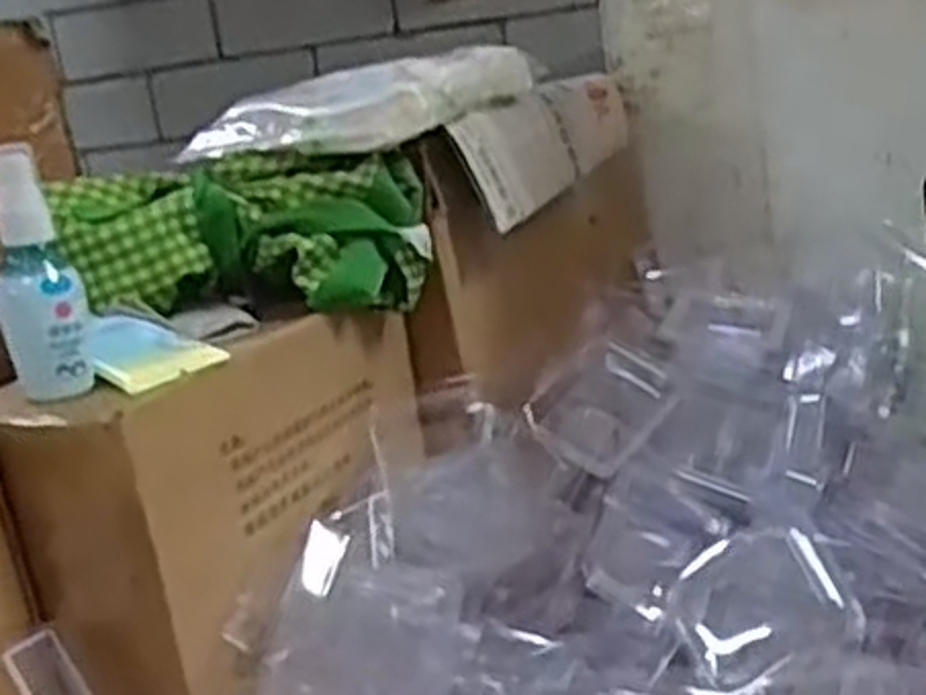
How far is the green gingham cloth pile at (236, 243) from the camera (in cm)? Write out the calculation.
Opposite edges: (58, 236), (429, 231)
Real size: about 22.0 cm
Size in the image = sqrt((429 - 58)^2 + (236 - 231)^2) = 371 px
Focal length: about 1250 px
Distance = focal length * real size / size in the image = 1250 * 22.0 / 371 = 74.1 cm
